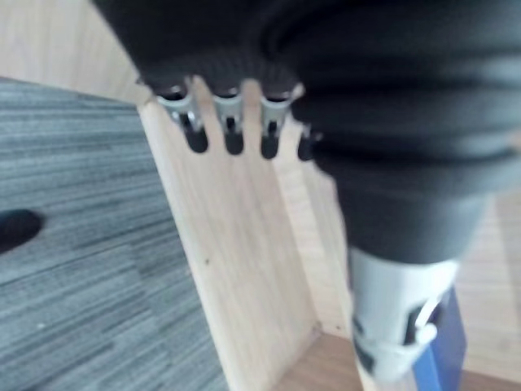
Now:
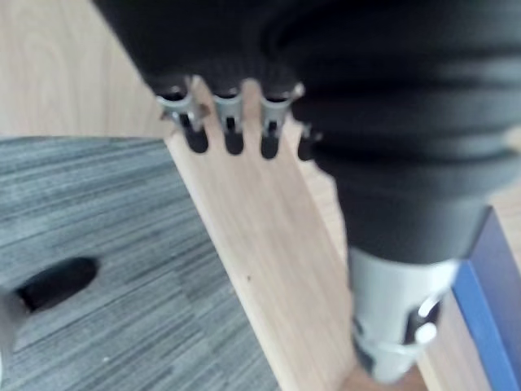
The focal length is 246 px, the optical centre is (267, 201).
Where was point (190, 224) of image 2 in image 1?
[153, 199]
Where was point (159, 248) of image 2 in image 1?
[116, 218]
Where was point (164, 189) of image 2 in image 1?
[130, 158]
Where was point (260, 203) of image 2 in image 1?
[229, 188]
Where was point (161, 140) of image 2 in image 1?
[134, 107]
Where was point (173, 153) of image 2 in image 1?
[145, 122]
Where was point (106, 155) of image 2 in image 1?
[70, 111]
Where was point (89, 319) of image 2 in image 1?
[27, 282]
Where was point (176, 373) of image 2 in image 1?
[117, 349]
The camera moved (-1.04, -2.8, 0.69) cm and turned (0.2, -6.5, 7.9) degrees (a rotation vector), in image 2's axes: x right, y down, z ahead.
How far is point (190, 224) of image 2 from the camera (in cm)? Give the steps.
Match in image 1: (153, 199)
Lens distortion: small
Without the rotation = (153, 199) rotated by (-0.2, 6.5, -7.9) degrees = (186, 213)
Shift in y = 213 - 224 = -11 px
Pixels from centre = 213 - 201 = 12 px
Depth = (focal length * move down - pixels from centre * move ahead) / shift = (246 * (-2.8) - 12 * 0.69) / (-11) = (-688.8 - 8.28) / (-11) = -697.08 / (-11) = 63.4 cm
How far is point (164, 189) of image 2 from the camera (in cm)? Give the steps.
Match in image 1: (130, 158)
Lens distortion: small
Without the rotation = (130, 158) rotated by (-0.2, 6.5, -7.9) degrees = (160, 178)
Shift in y = 178 - 189 = -11 px
Pixels from centre = 178 - 201 = -23 px
Depth = (focal length * move down - pixels from centre * move ahead) / shift = (246 * (-2.8) - (-23) * 0.69) / (-11) = (-688.8 - (-15.87)) / (-11) = -672.93 / (-11) = 61.2 cm
